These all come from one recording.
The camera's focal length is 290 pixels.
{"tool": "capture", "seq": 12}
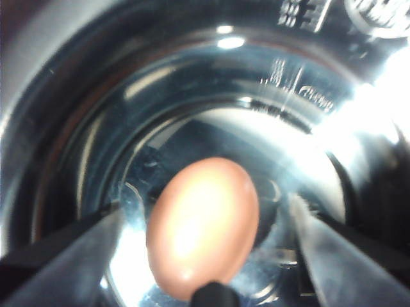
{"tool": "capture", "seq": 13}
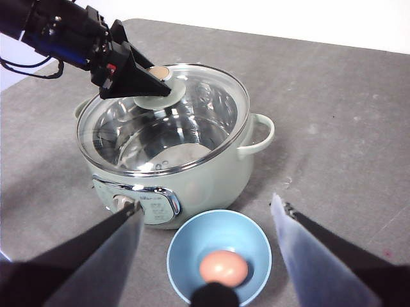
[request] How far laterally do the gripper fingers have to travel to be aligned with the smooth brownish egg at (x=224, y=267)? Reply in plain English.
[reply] The off-center distance of the smooth brownish egg at (x=224, y=267) from the gripper centerline is 0.017 m to the right.
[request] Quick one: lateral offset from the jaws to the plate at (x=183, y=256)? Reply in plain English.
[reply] The left-right offset of the plate at (x=183, y=256) with respect to the end effector is 0.032 m to the left.
